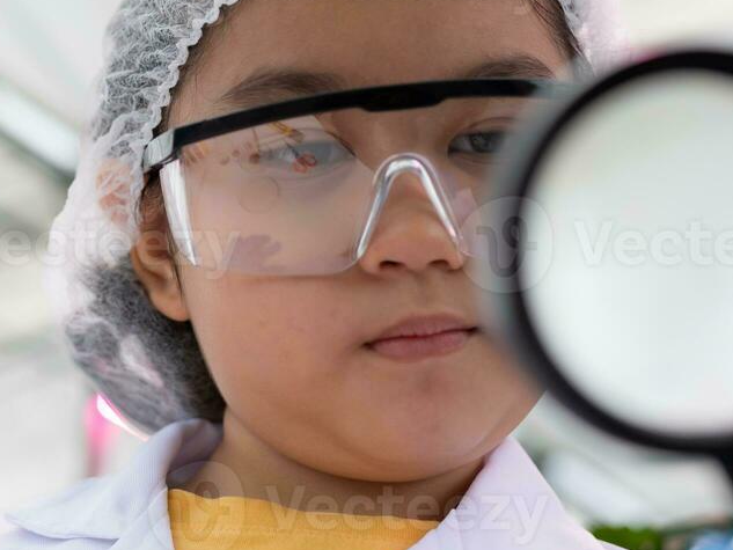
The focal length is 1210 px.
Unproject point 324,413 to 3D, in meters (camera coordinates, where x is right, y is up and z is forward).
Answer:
(-0.04, -0.12, 1.07)

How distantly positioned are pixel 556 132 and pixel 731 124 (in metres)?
0.09

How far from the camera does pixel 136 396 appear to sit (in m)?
1.60

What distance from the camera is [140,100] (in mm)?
1378

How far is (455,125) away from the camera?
1041 mm

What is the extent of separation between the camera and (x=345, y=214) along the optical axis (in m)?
1.04

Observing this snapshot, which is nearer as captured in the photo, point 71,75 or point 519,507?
point 519,507

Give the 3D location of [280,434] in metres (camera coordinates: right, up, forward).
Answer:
(-0.08, -0.15, 1.14)

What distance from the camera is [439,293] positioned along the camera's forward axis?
1015mm

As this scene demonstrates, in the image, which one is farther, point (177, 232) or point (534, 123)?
point (177, 232)

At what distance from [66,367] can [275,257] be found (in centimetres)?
867

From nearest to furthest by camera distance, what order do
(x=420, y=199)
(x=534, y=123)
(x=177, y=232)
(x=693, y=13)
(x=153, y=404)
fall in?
(x=534, y=123), (x=420, y=199), (x=177, y=232), (x=153, y=404), (x=693, y=13)

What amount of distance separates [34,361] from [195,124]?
8.76m

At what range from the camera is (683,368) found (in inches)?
23.5

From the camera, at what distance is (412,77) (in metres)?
1.06

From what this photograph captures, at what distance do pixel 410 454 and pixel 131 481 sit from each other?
0.33 metres

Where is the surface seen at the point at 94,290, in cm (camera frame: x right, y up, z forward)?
(-34, -2, 150)

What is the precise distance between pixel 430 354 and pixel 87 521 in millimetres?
409

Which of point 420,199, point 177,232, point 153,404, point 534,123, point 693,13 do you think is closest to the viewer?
point 534,123

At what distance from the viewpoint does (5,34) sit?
620cm

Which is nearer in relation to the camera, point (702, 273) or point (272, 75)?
point (702, 273)

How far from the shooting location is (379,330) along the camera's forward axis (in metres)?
1.02

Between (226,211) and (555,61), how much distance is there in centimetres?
35
